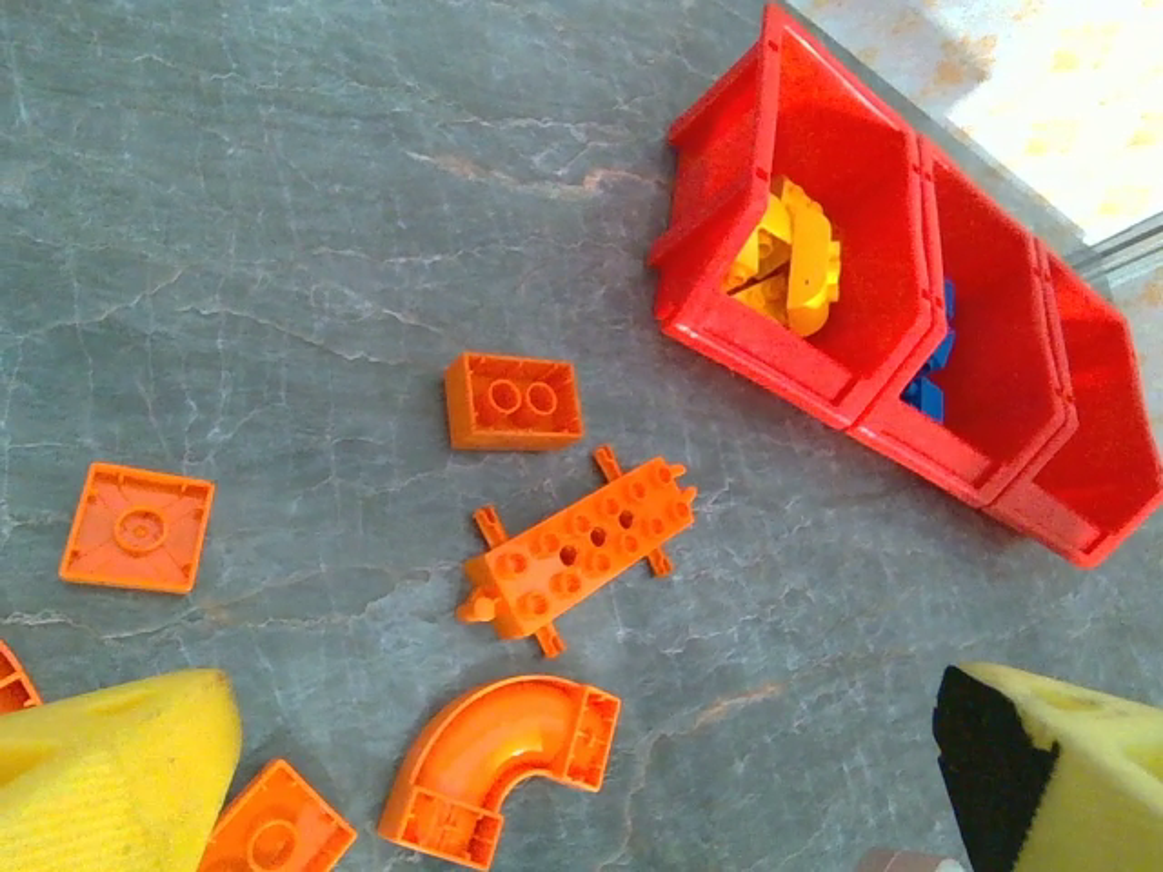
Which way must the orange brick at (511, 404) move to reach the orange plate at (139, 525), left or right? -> left
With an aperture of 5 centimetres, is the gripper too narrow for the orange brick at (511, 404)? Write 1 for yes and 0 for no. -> 0
